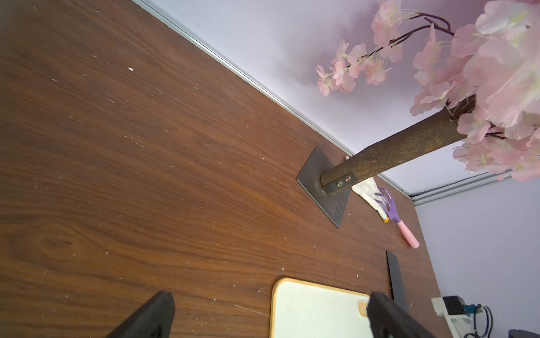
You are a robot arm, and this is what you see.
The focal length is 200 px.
the point at (x=177, y=291) vs the point at (x=156, y=137) closest ... point at (x=177, y=291)
camera distance difference the point at (x=267, y=38) vs the point at (x=209, y=281) (inches) ... 6.6
direct distance the point at (x=273, y=253)–the point at (x=177, y=291) (inches) ... 5.6
the point at (x=137, y=285) z distance from camera (inches) ... 7.8
the point at (x=273, y=253) camera distance (inches) ... 12.0
